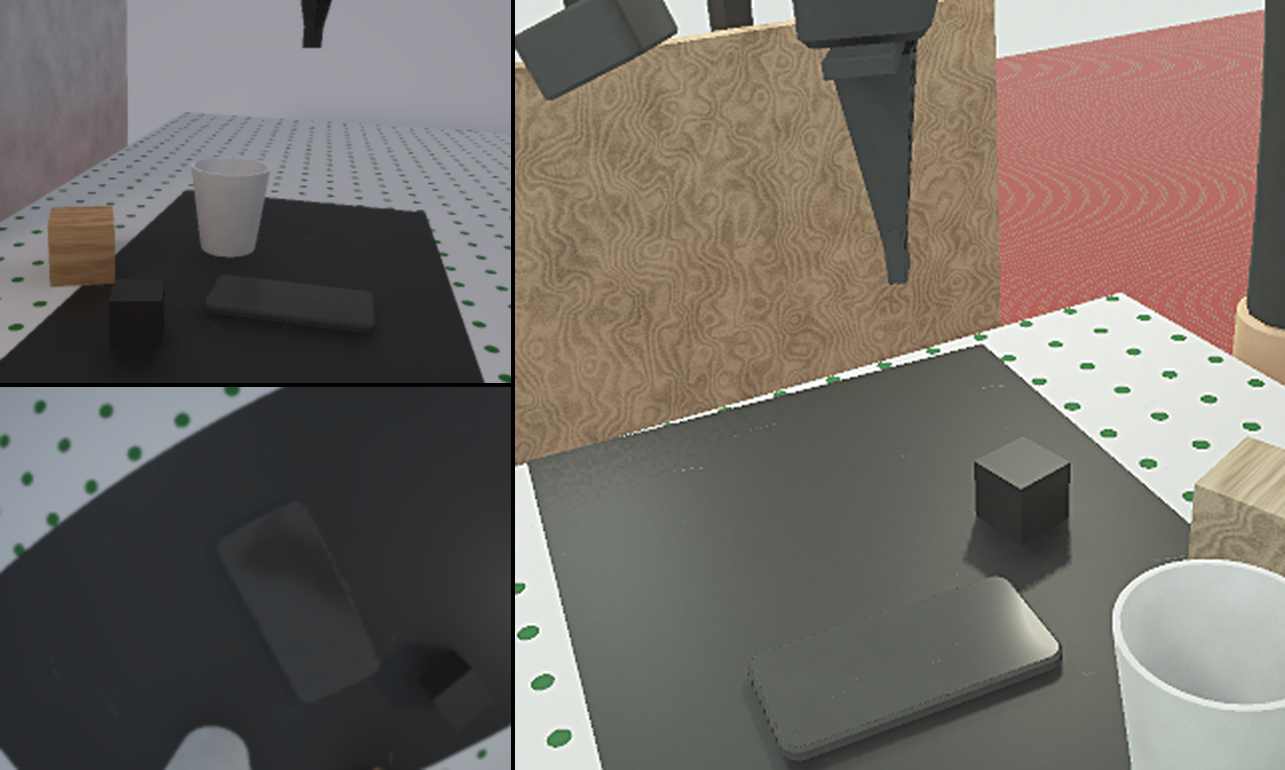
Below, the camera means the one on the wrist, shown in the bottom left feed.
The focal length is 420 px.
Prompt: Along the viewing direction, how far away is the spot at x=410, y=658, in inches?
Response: Close to 12.3 inches.

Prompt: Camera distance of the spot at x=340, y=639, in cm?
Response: Maybe 30.3 centimeters.

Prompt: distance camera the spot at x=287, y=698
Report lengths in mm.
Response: 323 millimeters.

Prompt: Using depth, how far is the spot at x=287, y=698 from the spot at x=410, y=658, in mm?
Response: Close to 105 millimeters.

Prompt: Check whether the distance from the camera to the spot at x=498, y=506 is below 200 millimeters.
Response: No

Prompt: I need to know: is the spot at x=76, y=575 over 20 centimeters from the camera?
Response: Yes

